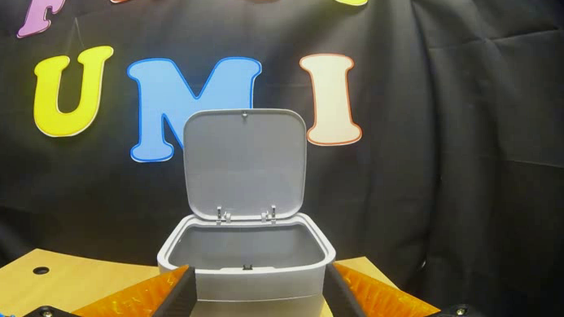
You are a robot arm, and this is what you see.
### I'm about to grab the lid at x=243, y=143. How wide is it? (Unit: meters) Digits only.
0.197

